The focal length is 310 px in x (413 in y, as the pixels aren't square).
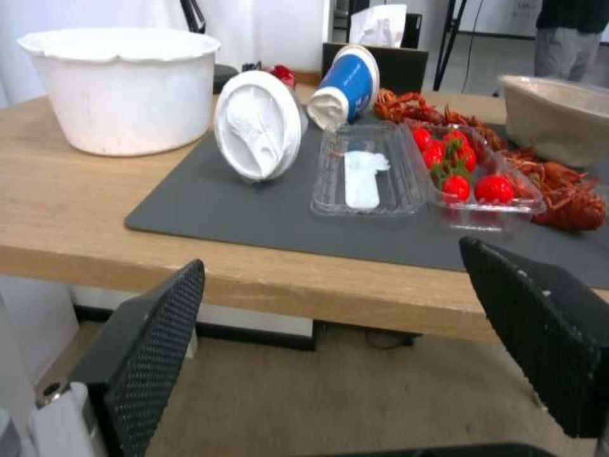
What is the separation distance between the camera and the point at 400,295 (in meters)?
0.222

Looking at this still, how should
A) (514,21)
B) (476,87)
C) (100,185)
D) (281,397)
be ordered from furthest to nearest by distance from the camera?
(476,87)
(514,21)
(281,397)
(100,185)

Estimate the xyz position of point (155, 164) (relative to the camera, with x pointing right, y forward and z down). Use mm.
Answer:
(-180, 371, -62)

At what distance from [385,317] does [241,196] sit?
17.2 cm

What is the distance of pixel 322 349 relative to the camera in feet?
3.895

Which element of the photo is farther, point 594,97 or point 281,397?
point 281,397

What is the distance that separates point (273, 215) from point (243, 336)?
965mm

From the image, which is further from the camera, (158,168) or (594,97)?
(594,97)

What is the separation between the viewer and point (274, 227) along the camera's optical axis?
279 mm

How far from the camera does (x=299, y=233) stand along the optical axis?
0.273 metres

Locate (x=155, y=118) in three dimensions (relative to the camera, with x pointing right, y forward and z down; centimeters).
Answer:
(-17.8, 36.9, -10.3)

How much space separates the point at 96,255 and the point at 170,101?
0.608ft

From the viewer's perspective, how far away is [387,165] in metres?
0.372

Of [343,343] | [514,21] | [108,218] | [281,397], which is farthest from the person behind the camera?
[514,21]

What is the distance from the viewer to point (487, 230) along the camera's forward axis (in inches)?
11.26

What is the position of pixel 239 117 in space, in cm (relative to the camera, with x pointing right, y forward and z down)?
(-6.5, 31.0, -8.7)

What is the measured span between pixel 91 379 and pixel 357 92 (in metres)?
0.473

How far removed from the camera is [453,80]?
8.563 ft

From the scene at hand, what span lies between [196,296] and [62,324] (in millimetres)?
1331

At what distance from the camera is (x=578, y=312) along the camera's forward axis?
0.244 ft

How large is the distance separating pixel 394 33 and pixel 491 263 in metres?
0.701

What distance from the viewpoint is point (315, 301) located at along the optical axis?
22.6 centimetres

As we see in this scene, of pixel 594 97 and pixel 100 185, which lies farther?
pixel 594 97
